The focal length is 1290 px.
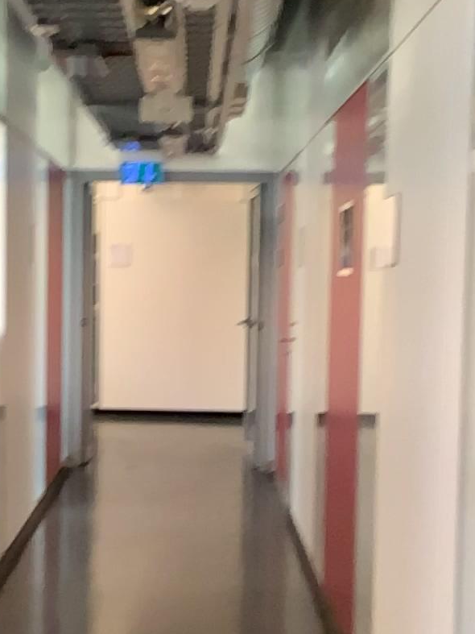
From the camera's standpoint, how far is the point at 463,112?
9.68 ft

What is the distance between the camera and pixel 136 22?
4540mm

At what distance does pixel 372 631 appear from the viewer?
13.8 ft

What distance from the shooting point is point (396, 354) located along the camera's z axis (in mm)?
3699

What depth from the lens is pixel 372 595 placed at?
4337mm

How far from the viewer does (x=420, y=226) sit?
3358mm
